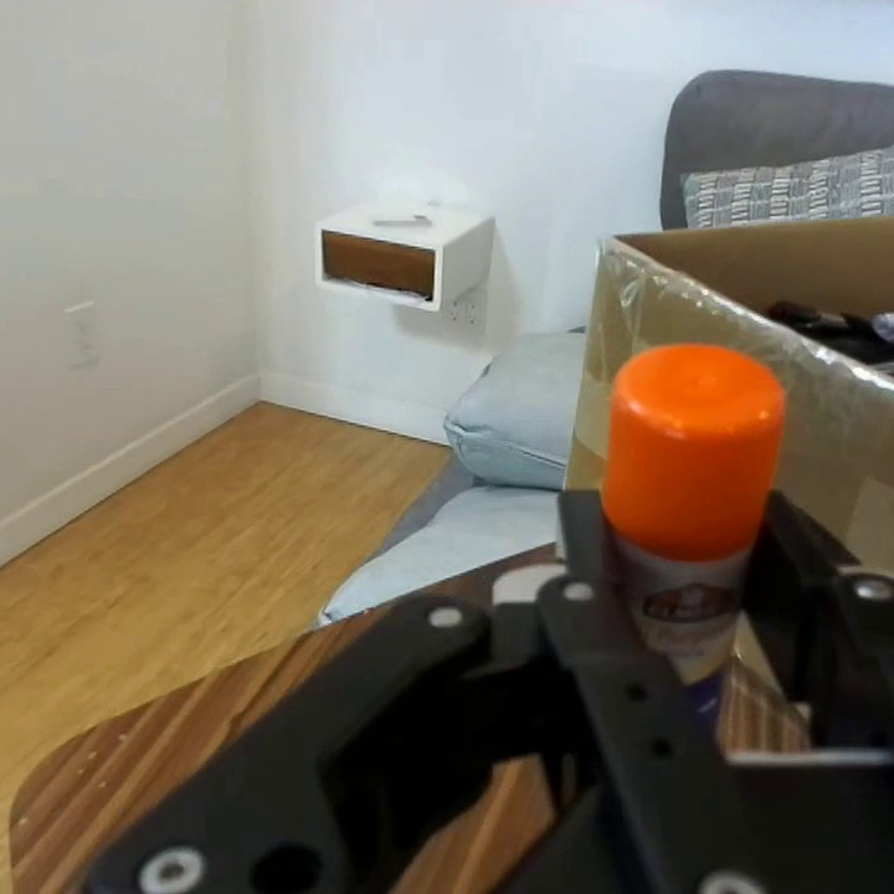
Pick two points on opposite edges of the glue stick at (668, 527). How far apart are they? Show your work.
Real span ≈ 2.4 cm
Endpoints: (608, 519), (754, 540)
Span in the image = √((754 − 608)² + (540 − 519)²) = 148 px
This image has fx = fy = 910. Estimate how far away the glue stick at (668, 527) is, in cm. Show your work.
Distance from the camera = focal length × real span / span in the image = 910 × 2.4 / 148 = 14.8 cm
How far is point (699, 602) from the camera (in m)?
0.154
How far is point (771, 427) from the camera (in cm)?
14.0
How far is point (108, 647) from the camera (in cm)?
173.2
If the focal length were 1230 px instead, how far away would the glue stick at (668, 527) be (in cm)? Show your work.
Distance from the camera = focal length × real span / span in the image = 1230 × 2.4 / 148 = 19.9 cm
